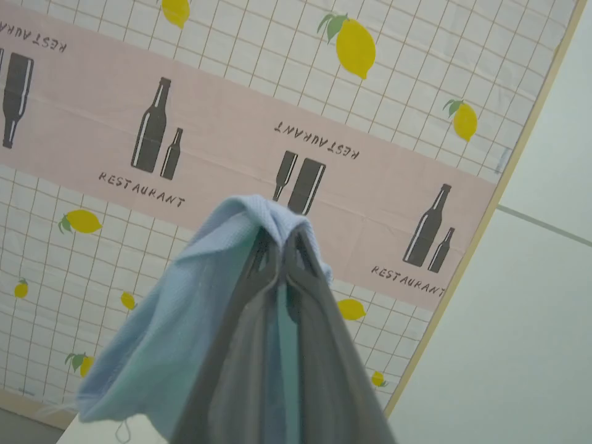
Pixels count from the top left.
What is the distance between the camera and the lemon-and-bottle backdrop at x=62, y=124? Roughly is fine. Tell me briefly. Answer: Measured from the camera, the lemon-and-bottle backdrop at x=62, y=124 is 53 centimetres away.
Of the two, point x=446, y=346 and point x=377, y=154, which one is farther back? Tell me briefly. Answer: For point x=446, y=346 versus point x=377, y=154, the deeper object is point x=446, y=346.
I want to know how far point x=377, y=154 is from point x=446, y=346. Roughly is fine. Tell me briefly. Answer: A string stretched from point x=377, y=154 to point x=446, y=346 would measure 66 centimetres.
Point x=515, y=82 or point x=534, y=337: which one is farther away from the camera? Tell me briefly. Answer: Between point x=534, y=337 and point x=515, y=82, the one that lies farther from the camera is point x=534, y=337.
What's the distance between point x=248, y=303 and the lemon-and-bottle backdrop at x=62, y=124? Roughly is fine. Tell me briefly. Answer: Point x=248, y=303 and the lemon-and-bottle backdrop at x=62, y=124 sit about 67 centimetres from each other.
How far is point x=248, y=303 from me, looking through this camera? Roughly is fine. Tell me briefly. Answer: Measured from the camera, point x=248, y=303 is 7 centimetres away.
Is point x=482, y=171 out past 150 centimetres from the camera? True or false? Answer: false
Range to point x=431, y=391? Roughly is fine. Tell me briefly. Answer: The camera is separated from point x=431, y=391 by 97 centimetres.
